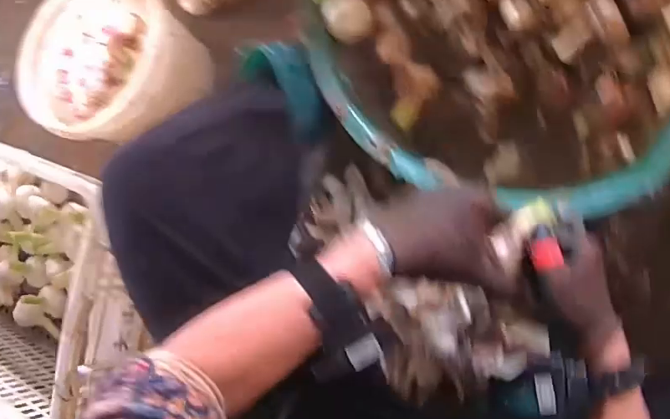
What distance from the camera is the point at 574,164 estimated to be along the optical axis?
1.893ft

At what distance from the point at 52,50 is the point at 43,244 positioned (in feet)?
1.177

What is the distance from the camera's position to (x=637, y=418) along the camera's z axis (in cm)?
33.8

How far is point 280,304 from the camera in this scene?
34.5 centimetres

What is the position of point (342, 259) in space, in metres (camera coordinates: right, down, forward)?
(0.005, 0.036, 0.369)

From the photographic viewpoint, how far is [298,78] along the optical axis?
0.580m

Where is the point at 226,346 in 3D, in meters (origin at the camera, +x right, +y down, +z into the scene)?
(-0.070, 0.089, 0.320)

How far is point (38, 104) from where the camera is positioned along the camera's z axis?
25.88 inches

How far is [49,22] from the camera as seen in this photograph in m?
0.669

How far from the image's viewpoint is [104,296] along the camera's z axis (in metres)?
0.597

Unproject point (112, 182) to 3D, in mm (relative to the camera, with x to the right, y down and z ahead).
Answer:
(-192, -21, 418)

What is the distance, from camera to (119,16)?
79.8 cm

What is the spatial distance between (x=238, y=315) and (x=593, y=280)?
0.276m

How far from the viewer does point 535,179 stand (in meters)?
0.601
